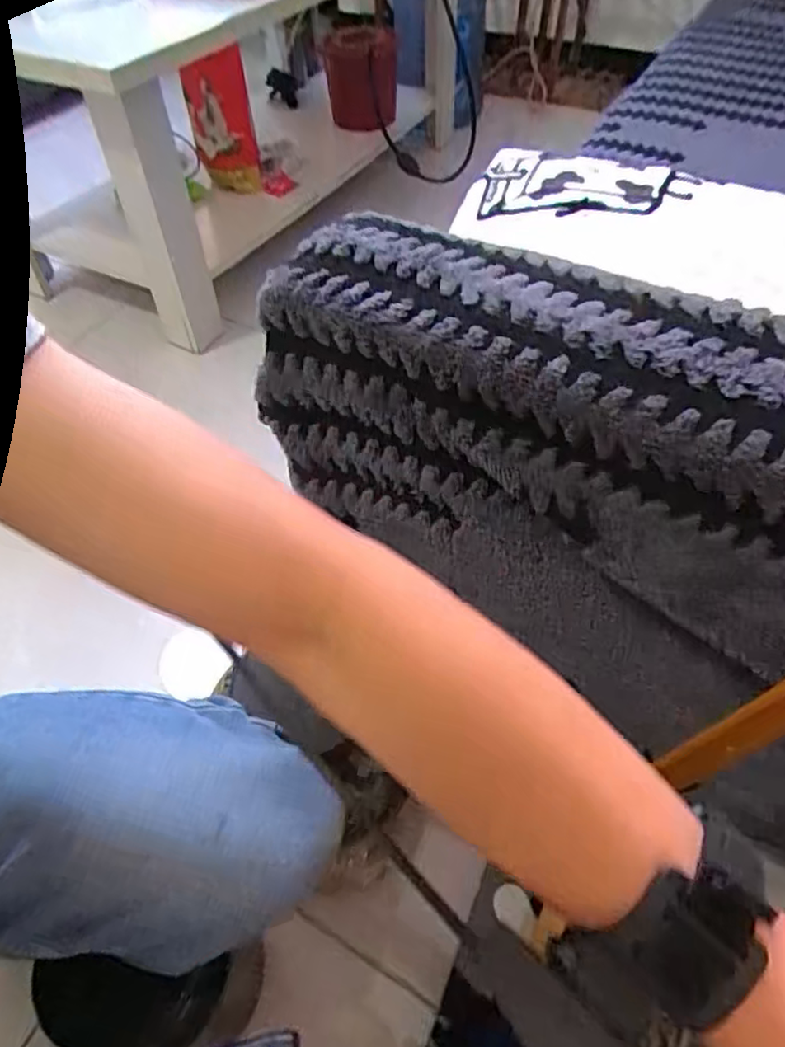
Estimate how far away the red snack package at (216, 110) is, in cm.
141.7
